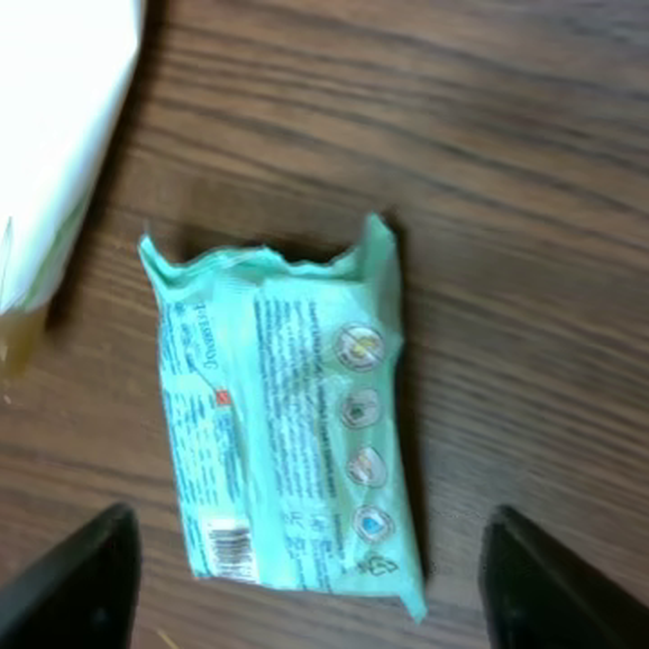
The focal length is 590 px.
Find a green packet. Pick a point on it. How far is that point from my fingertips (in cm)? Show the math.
Where the fingertips would meet: pixel (307, 536), depth ≈ 9.5 cm
Green packet: pixel (280, 341), depth ≈ 15.5 cm
Forward = object depth - fingertip depth = 15.5 - 9.5 = 6.0 cm
Right of the fingertips ≈ -0.7 cm
Down from the fingertips ≈ -3.0 cm
Total distance = √(forward² + right² + down²) = √(6.0² + (-0.7)² + (-3.0)²) = 6.7 cm
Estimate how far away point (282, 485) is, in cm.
17.1
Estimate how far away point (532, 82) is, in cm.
14.6
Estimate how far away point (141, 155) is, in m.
0.183
